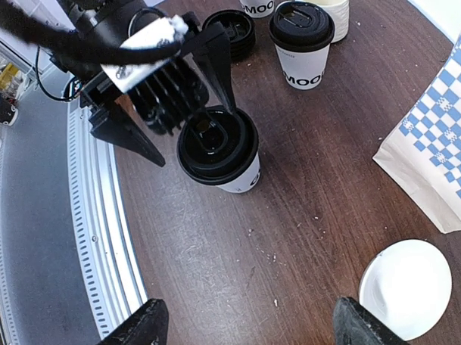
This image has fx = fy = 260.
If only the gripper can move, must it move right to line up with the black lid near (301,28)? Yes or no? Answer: Yes
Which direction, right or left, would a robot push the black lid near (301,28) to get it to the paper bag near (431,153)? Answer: Right
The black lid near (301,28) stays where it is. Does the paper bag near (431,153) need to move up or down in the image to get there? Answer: Up
